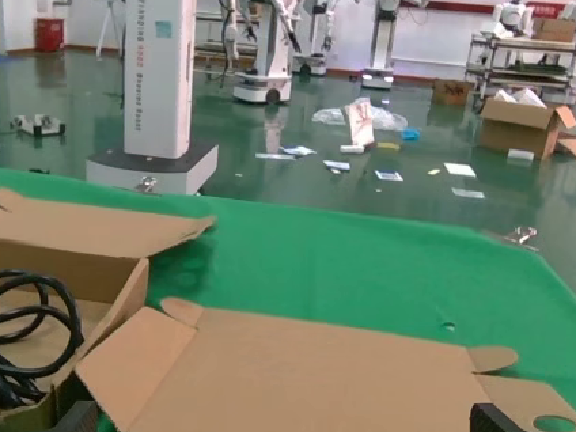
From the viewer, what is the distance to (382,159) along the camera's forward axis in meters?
3.958

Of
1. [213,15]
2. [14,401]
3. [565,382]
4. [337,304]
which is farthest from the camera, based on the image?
[213,15]

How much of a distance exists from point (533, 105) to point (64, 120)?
12.484ft

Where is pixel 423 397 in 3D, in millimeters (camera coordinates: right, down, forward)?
(96, 129, 394)

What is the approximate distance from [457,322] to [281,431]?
0.279m

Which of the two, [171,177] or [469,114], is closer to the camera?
[171,177]

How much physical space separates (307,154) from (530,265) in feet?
10.625

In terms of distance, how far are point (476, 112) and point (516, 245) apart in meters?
5.696

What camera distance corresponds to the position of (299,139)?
4.264 m

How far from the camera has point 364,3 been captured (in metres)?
6.504

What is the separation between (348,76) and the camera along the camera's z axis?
22.361 ft

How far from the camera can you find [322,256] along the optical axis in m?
0.651

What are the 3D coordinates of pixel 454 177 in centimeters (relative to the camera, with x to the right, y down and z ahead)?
(112.9, -26.8, 372.9)

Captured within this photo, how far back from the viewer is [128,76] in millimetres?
2471

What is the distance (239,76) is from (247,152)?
179.0 cm

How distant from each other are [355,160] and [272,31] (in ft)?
6.654

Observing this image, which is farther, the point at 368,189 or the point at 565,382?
the point at 368,189

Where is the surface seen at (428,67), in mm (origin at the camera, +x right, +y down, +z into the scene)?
(1751, -1869, 6753)

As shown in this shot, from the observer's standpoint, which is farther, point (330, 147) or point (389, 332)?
point (330, 147)

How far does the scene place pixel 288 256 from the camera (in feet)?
2.103

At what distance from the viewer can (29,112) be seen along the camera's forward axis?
14.403 feet

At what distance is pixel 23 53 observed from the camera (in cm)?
649.2

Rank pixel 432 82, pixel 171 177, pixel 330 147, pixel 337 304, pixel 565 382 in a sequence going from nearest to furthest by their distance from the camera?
pixel 565 382 → pixel 337 304 → pixel 171 177 → pixel 330 147 → pixel 432 82
